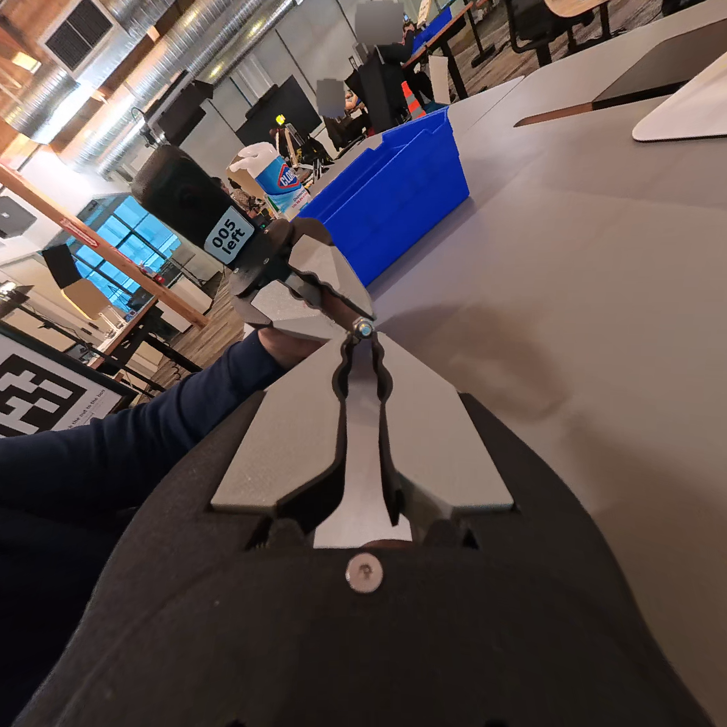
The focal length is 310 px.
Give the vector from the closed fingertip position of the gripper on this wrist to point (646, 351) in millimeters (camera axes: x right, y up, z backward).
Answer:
(153, -8, -12)

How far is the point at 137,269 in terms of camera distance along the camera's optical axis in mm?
4350

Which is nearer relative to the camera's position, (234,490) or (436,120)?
(234,490)

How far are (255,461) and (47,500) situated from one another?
40.4 centimetres

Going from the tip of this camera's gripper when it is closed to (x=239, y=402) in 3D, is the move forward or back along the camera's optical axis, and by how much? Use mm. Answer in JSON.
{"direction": "forward", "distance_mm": 215}

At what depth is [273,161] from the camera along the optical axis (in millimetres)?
703

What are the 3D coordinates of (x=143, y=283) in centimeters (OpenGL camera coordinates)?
(-320.5, 116.6, -444.0)

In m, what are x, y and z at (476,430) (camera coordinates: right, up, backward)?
(0.030, -0.018, -0.082)

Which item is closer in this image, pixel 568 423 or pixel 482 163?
pixel 568 423

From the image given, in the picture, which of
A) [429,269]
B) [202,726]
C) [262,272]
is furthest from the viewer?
[429,269]

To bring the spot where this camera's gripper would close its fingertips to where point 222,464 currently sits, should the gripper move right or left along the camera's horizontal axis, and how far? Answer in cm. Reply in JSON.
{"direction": "left", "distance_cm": 3.3}

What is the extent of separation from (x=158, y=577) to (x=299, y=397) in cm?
5.1

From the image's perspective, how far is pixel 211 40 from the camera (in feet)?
14.15

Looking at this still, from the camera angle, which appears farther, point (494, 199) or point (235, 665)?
point (494, 199)

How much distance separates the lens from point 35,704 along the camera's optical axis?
40 mm

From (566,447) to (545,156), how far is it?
0.36 metres

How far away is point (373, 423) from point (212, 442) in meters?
0.19

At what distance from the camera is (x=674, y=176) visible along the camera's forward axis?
0.23m

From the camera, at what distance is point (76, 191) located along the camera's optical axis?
14.443 ft

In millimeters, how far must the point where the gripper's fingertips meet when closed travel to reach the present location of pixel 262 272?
119

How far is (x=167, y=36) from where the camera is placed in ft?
13.29

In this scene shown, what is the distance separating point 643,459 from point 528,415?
0.176 feet

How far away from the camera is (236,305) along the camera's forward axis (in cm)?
23.5

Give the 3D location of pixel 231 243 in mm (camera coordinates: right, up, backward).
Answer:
(-108, 99, -250)

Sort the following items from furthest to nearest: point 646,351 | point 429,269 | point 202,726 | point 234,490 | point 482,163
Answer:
point 482,163 → point 429,269 → point 646,351 → point 234,490 → point 202,726

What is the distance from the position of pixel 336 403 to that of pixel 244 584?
0.05 metres

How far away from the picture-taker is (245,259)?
0.839 ft
